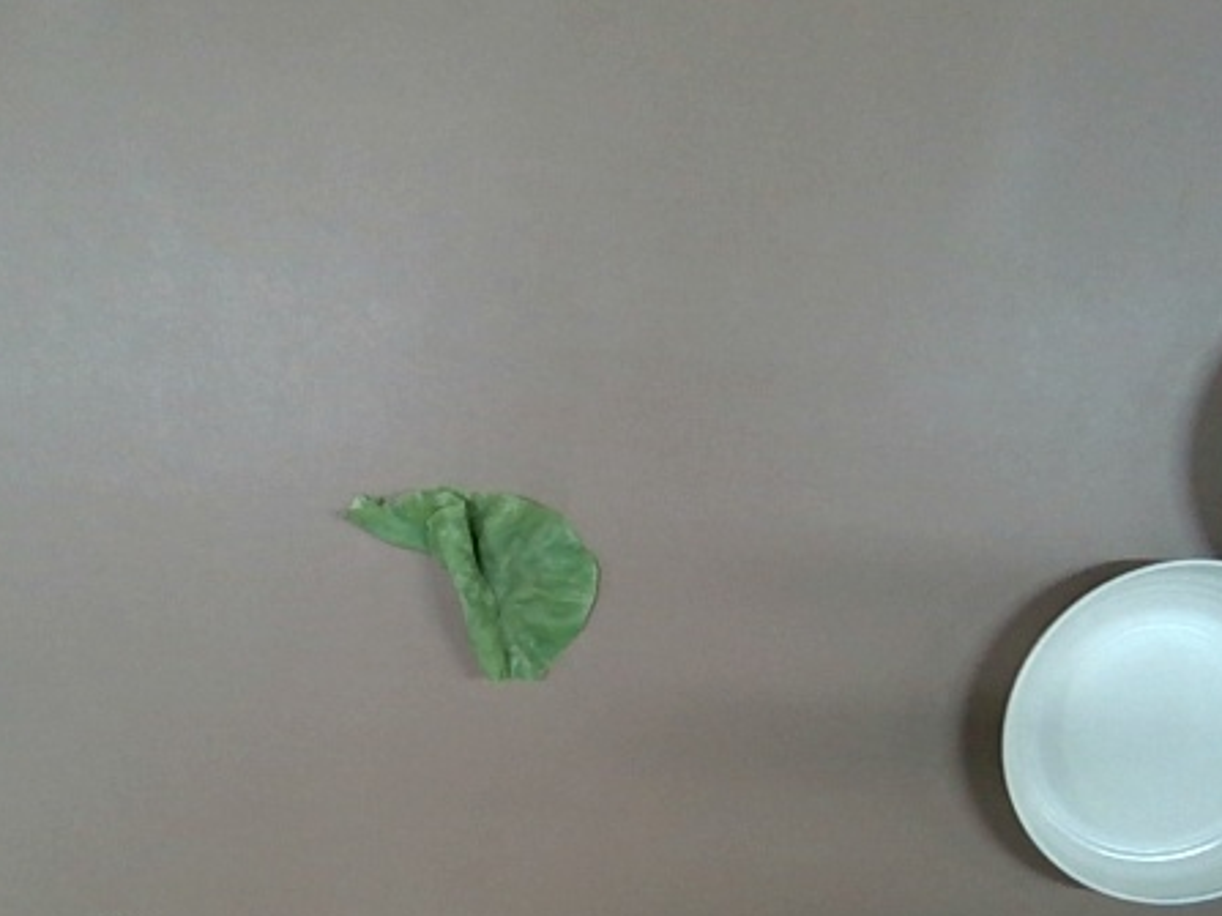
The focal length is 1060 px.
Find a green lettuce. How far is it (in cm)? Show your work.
Location: (507, 581)
Opposite edges: (431, 491), (567, 644)
Size in the image = √((567 − 431)² + (644 − 491)²) = 205 px
Actual size ≈ 11.7 cm
Depth = focal length × actual size ÷ size in the image = 1060 × 11.7 ÷ 205 = 60.5 cm
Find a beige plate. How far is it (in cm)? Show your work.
Location: (1182, 728)
Opposite edges: (1182, 561), (1182, 903)
Size in the image = 903 − 561 = 342 px
Actual size ≈ 19.8 cm
Depth = focal length × actual size ÷ size in the image = 1060 × 19.8 ÷ 342 = 61.4 cm
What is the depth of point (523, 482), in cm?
60.2
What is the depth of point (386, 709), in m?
0.624
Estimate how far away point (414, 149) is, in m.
0.577
